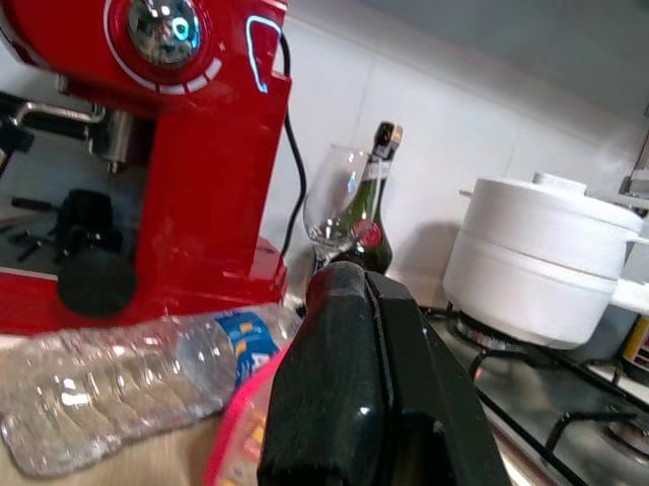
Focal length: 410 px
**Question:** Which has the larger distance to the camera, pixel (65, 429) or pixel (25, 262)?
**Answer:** pixel (25, 262)

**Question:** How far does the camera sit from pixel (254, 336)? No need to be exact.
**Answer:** 27 cm

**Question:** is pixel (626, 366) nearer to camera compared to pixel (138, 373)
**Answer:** no

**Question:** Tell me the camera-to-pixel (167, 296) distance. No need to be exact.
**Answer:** 33 cm

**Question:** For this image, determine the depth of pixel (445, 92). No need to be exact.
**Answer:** 63 cm

